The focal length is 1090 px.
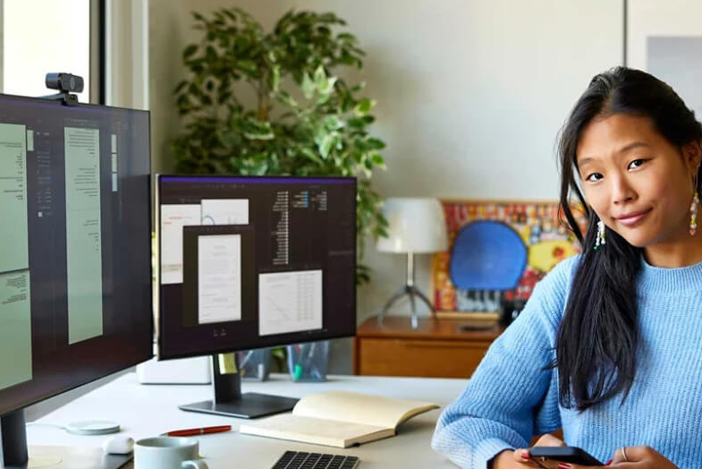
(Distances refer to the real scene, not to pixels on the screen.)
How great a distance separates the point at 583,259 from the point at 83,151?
0.80m

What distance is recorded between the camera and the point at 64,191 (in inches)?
61.8

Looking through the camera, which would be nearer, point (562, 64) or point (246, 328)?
point (246, 328)

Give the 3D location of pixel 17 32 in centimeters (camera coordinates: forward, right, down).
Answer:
(256, -79, -48)

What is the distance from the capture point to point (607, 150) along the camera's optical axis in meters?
1.63

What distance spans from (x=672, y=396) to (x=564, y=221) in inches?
17.3

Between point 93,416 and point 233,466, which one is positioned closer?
point 233,466

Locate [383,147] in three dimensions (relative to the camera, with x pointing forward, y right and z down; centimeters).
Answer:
(350, 10, -28)

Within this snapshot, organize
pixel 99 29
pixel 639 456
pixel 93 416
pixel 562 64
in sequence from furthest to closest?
pixel 562 64
pixel 99 29
pixel 93 416
pixel 639 456

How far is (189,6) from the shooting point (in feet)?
12.5

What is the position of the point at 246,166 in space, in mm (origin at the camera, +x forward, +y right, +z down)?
(3451, -331, -216)

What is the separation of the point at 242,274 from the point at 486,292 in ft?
6.22

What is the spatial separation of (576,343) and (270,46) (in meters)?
2.10

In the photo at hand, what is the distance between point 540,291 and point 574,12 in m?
2.20

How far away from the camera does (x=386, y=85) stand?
3.86 metres

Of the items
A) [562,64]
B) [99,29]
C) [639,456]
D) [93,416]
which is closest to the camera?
[639,456]

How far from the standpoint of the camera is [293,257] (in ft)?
6.97

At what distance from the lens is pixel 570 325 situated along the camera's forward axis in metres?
1.70

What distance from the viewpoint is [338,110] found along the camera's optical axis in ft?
11.9

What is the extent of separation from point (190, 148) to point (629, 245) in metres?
2.05

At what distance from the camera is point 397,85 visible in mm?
3848

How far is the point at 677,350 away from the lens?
5.31 feet
